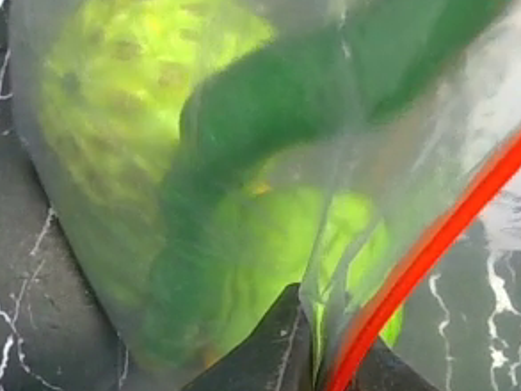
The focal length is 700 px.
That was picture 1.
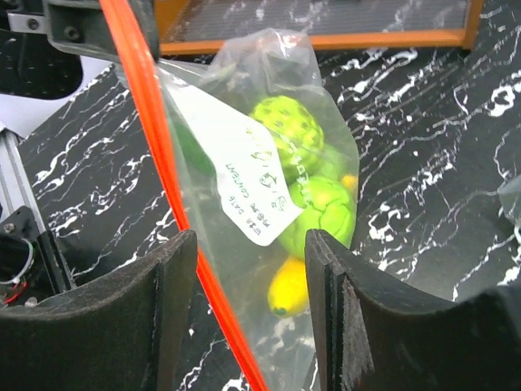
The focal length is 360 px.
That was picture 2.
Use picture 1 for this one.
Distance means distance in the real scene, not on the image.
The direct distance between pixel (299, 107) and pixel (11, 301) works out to 8.1 inches.
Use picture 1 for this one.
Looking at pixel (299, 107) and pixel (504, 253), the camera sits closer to pixel (299, 107).
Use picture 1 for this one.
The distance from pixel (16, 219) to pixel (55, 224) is 0.6 inches.
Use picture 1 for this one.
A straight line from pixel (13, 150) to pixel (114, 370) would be 4.1 inches long.
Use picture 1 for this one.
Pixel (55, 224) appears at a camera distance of 12.1 inches.
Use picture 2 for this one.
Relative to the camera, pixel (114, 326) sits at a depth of 2.6 inches.
